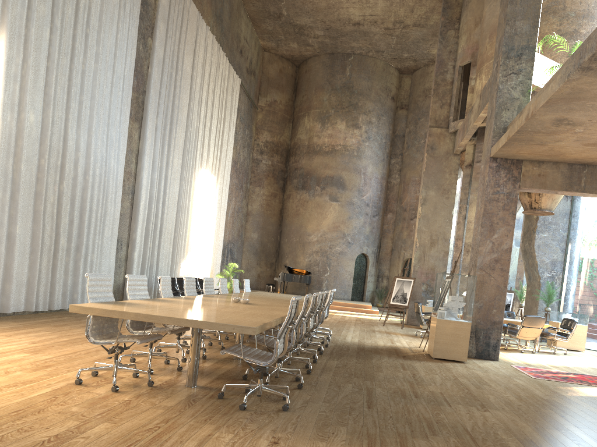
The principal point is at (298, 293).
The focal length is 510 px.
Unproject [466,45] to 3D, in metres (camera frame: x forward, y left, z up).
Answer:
(16.00, -5.25, 7.74)

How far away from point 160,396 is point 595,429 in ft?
14.0

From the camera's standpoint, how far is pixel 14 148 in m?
8.25

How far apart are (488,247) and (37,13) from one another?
8.78 m

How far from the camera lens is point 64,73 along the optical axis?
9217mm

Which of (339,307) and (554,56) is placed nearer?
(554,56)

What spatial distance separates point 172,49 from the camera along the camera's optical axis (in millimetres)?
13697

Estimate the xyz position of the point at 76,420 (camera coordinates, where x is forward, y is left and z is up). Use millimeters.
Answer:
(3674, 1595, -918)

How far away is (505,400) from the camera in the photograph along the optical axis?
6.11 m

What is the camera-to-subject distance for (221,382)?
5.42m

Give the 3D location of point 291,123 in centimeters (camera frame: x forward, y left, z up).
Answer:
(2552, 33, 846)

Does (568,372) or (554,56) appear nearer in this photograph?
(568,372)

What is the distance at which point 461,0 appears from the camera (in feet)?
54.2

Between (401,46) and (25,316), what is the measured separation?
19524 mm

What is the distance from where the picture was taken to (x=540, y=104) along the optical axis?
6.94 m

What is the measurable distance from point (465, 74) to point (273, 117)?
32.3 feet

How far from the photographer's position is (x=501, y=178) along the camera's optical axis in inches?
383

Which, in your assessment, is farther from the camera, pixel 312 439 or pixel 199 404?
pixel 199 404

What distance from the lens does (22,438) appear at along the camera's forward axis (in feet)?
10.6

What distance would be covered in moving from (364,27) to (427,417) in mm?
19971

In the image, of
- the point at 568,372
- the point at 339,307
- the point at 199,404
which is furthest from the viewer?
the point at 339,307

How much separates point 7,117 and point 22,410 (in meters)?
6.04

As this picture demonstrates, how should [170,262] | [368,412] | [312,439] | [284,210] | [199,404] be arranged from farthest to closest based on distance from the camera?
[284,210], [170,262], [368,412], [199,404], [312,439]
